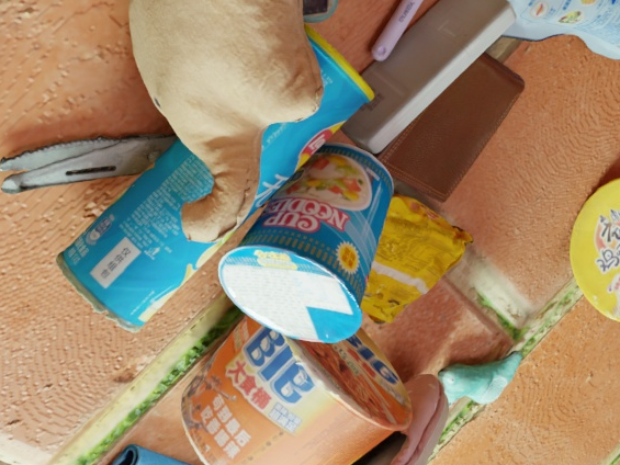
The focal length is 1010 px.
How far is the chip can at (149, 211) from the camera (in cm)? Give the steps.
Edge pixels: (88, 302), (339, 55)
True span parallel to the image plane ≈ 22.3 cm
Apparent span = √((339 − 88)² + (302 − 55)²) = 352 px
Depth = focal length × true span ÷ apparent span = 1010 × 22.3 ÷ 352 = 64.0 cm
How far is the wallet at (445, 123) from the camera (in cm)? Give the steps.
Edge pixels: (400, 185), (515, 73)
True span parallel to the image plane ≈ 12.6 cm
Apparent span = √((515 − 400)² + (185 − 73)²) = 161 px
Depth = focal length × true span ÷ apparent span = 1010 × 12.6 ÷ 161 = 79.0 cm
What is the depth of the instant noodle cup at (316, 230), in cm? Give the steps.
Edge pixels: (386, 169), (258, 322)
True span parallel to the image plane ≈ 13.4 cm
Apparent span = √((386 − 258)² + (322 − 169)²) = 199 px
Depth = focal length × true span ÷ apparent span = 1010 × 13.4 ÷ 199 = 68.0 cm
